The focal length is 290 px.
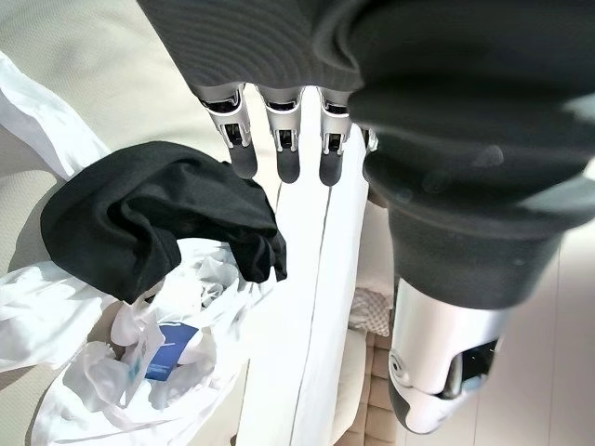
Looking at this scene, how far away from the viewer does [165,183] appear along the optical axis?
0.34 m

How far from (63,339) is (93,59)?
1.007 ft

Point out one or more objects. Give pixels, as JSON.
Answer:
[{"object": "black garment", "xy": [158, 218]}]

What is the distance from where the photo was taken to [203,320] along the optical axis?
0.36m

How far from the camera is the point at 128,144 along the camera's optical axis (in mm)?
344

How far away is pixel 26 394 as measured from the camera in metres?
0.29

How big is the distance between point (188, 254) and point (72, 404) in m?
0.20

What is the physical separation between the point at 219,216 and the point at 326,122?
26.1cm

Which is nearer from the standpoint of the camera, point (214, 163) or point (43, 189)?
point (43, 189)

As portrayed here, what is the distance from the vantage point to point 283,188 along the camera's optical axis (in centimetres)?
67.3

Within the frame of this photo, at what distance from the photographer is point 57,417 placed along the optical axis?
29.7 cm

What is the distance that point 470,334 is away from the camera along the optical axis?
0.229ft

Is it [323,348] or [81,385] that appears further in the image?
[323,348]

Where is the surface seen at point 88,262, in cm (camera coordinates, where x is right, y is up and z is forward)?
(-21.5, -2.3, 28.0)

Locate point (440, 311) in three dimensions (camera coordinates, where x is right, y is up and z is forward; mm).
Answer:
(30, -17, 68)

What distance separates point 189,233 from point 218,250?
0.157 feet

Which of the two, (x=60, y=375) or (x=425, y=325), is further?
(x=60, y=375)

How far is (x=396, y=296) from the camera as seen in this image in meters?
0.08
